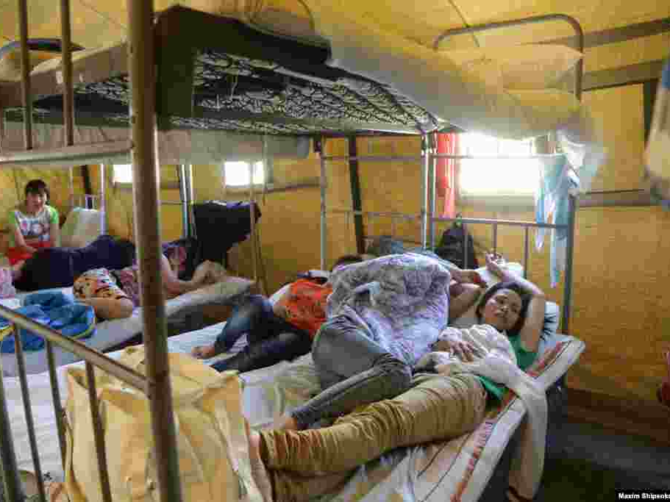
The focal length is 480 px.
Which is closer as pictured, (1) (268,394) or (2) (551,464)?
(1) (268,394)

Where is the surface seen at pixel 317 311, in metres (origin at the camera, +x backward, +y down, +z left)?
(-2.55, 0.32, 0.09)

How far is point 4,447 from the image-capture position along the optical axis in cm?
127

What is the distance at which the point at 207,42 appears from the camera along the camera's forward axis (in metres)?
0.88

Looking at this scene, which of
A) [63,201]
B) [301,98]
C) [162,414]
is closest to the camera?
[162,414]

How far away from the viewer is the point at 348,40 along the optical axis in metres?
1.09

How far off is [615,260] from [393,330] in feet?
5.23

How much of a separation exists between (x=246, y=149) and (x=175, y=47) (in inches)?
108

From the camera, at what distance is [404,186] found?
11.8ft

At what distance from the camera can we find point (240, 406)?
970 millimetres

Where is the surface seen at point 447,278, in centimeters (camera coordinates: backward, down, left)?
(-252, 14, -58)

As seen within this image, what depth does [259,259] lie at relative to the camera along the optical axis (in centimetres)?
453

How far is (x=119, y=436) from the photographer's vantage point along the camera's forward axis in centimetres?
83

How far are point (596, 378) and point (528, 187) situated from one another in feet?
4.21

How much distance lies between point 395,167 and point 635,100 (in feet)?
5.00

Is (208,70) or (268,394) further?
(268,394)

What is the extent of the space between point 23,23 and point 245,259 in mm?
3960

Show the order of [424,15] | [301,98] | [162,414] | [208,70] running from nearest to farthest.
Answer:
[162,414], [208,70], [301,98], [424,15]

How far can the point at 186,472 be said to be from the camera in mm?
827

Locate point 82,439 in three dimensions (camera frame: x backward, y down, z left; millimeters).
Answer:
(-921, 364, 489)

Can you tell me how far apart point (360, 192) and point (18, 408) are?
2697mm

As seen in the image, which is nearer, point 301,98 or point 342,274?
point 301,98

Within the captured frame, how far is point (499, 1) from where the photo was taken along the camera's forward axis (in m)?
2.59
